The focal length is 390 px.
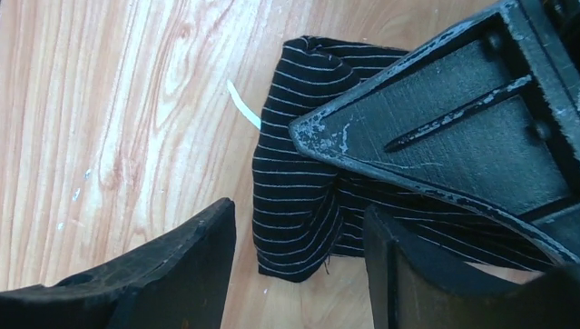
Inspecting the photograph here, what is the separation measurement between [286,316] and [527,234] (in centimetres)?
12.5

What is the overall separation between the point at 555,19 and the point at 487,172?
4.7 centimetres

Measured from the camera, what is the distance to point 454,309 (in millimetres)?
53

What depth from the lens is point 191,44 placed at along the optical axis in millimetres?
174

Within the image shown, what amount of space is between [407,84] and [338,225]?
0.246 feet

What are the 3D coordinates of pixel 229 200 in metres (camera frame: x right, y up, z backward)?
(-0.026, -0.016, -0.170)

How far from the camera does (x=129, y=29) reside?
17.2 centimetres

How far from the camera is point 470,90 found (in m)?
0.120

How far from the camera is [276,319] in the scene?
19.5 cm

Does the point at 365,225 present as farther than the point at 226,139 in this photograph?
No

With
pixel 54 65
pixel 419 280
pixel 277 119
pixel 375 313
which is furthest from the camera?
pixel 54 65

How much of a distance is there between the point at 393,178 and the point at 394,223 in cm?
1.8

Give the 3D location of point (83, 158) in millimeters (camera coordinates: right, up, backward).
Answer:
(-92, 3, -179)

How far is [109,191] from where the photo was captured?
0.595 ft

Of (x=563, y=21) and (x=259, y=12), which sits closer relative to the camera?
(x=563, y=21)

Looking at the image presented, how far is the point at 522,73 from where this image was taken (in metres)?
0.107

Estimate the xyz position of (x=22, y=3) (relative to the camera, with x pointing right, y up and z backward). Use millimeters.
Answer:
(-112, 67, -168)

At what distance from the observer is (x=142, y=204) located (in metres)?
0.183

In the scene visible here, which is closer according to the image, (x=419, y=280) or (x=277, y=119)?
(x=419, y=280)

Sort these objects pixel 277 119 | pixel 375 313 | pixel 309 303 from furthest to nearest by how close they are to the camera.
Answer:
1. pixel 309 303
2. pixel 277 119
3. pixel 375 313

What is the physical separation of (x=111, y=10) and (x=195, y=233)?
11.4 cm

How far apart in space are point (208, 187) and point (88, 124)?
0.059 metres

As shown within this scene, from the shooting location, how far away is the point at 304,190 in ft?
0.503
